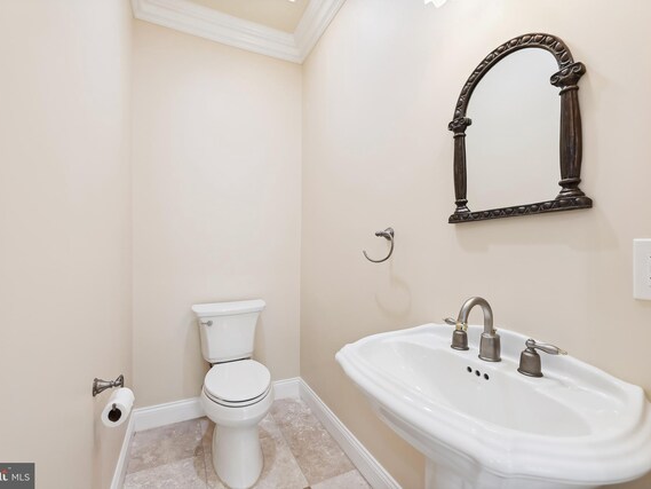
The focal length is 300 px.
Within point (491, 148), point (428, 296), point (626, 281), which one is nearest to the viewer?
point (626, 281)

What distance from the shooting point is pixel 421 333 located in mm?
1065

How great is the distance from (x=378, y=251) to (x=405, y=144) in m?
0.50

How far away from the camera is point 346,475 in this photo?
149cm

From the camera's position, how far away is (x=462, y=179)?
103cm

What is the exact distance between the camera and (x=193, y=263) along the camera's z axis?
77.8 inches

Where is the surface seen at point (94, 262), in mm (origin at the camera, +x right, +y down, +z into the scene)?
(-805, 63, 1031)

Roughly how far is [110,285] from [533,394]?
4.97 feet

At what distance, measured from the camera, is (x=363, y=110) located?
61.0 inches

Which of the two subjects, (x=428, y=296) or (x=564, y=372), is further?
(x=428, y=296)

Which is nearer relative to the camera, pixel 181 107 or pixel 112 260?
pixel 112 260

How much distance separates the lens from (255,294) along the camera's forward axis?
7.04ft

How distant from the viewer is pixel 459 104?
1.03 metres

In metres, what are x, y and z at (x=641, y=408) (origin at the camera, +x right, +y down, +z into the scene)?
(0.60, 0.31, 0.58)

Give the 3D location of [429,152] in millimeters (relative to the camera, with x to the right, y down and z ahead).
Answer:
(406, -358, 1175)

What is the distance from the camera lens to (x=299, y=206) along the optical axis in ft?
7.51

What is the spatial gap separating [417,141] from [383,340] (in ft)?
2.61

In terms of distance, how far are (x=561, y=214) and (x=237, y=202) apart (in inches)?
71.3

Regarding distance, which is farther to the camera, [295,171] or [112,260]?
[295,171]

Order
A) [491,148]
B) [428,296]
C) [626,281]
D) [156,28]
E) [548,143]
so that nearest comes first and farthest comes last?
[626,281] < [548,143] < [491,148] < [428,296] < [156,28]

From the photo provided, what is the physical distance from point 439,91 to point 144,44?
1856mm

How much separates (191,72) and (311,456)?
244 cm

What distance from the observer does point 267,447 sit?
1683mm
